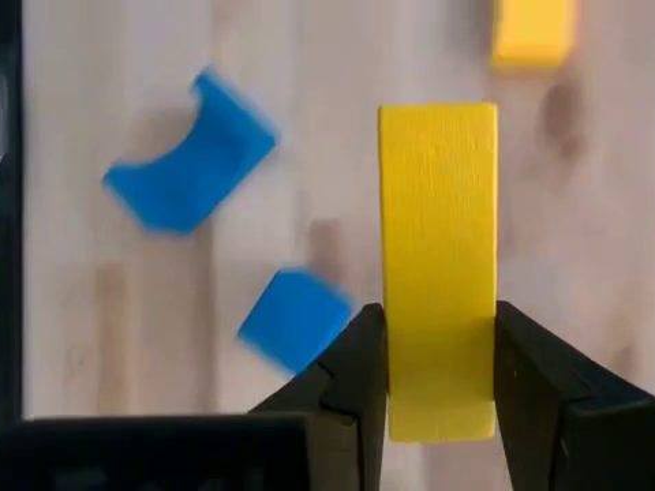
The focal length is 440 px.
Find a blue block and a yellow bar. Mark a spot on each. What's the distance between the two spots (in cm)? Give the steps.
Blue block: at (299, 314), depth ~ 16.3 cm
Yellow bar: at (440, 152), depth ~ 8.6 cm
Difference in the image plane ~ 6.1 cm
Depth difference = 16.3 - 8.6 = 7.7 cm
Straight-line distance = sqrt(difference in the image plane**2 + depth difference**2) = sqrt(6.1**2 + 7.7**2) = 9.8 cm
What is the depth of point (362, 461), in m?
0.067
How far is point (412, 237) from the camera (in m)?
0.088
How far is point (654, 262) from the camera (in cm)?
18.1
